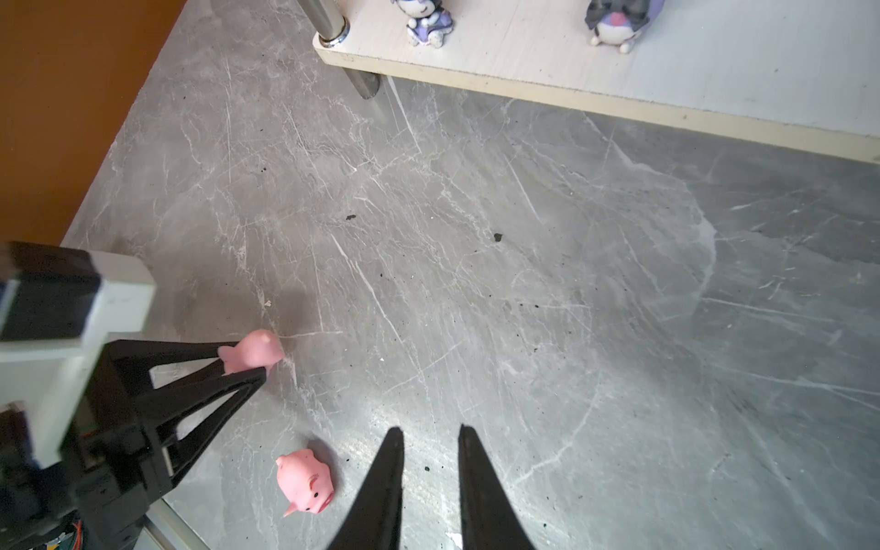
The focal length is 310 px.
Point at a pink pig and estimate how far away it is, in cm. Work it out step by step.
Pixel: (304, 474)
Opposite edges: (280, 487), (330, 477)
Apparent span = sqrt((330 - 280)^2 + (487 - 477)^2) = 51 px
True span ≈ 3.8 cm
Depth = focal length * true span / apparent span = 310 * 3.8 / 51 = 23.1 cm
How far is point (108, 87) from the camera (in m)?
0.46
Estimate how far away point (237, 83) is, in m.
0.41
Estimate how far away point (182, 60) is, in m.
0.46
